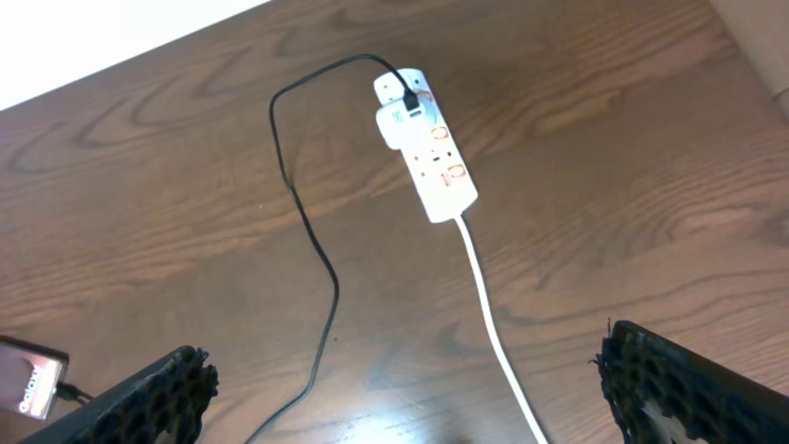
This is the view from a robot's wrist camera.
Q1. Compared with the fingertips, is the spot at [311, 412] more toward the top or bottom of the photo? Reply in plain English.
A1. The spot at [311, 412] is nearer the bottom of the photo than the fingertips.

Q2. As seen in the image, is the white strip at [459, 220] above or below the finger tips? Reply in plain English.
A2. The white strip at [459, 220] appears above the finger tips in the image.

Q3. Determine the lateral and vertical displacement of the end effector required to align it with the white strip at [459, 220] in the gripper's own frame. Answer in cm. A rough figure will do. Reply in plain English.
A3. To line the gripper up with the white strip at [459, 220] in its own frame, it should move 8 cm right and 13 cm down.

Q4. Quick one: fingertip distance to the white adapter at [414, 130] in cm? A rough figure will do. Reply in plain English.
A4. Straight-line range from the fingertips to the white adapter at [414, 130]: 40 cm.

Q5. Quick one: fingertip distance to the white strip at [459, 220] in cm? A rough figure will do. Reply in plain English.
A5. Straight-line range from the fingertips to the white strip at [459, 220]: 41 cm.

